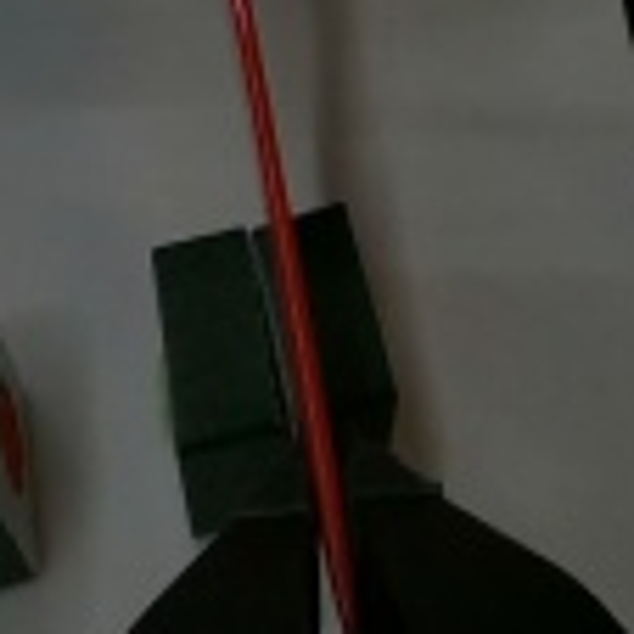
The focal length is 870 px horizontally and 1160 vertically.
**Question:** Please report the distance between the lens and the spot at pixel (154, 19). Give it in cm.
**Answer:** The camera is 22.3 centimeters from the spot at pixel (154, 19).

**Question:** Would you say the spot at pixel (591, 614) sits under 10 centimeters away from the camera? (Y/N)
**Answer:** Y.

**Question:** quick q: the spot at pixel (2, 2) under 41 centimeters from the cam? (Y/N)
**Answer:** Y.

**Question:** Kindly provide the distance between the spot at pixel (2, 2) and the spot at pixel (547, 210). Give it in cm.
**Answer:** Roughly 14.4 centimeters.

